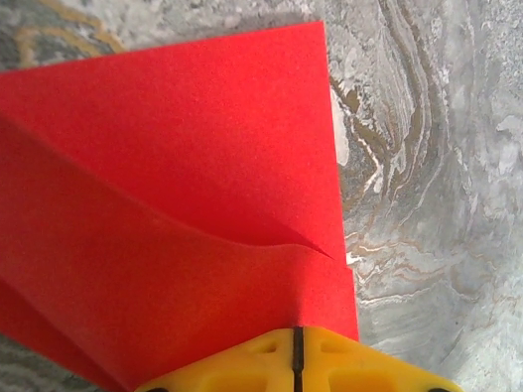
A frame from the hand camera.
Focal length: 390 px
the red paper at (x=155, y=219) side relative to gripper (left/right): left
